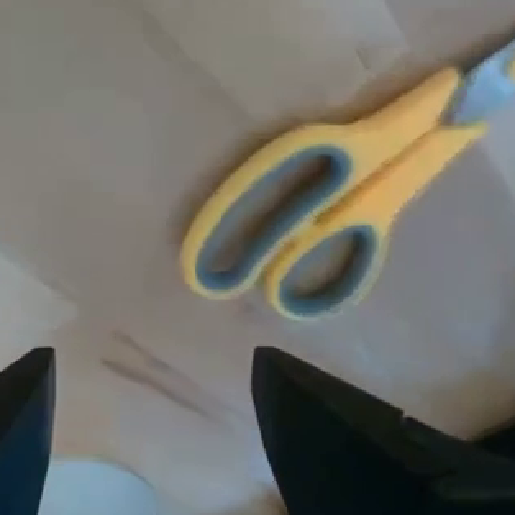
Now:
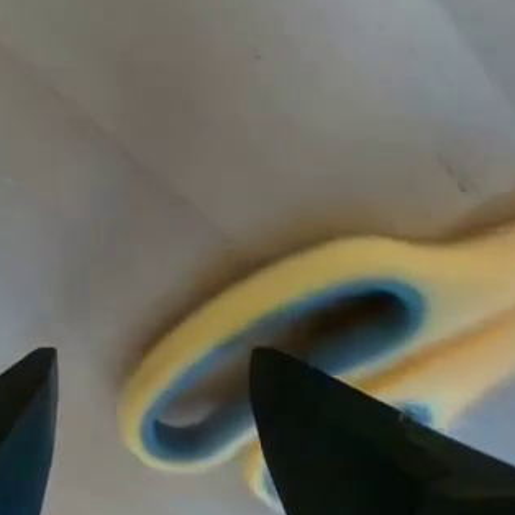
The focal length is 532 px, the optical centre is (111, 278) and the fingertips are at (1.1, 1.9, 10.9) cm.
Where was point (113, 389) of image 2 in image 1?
[174, 243]
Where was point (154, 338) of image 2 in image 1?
[200, 203]
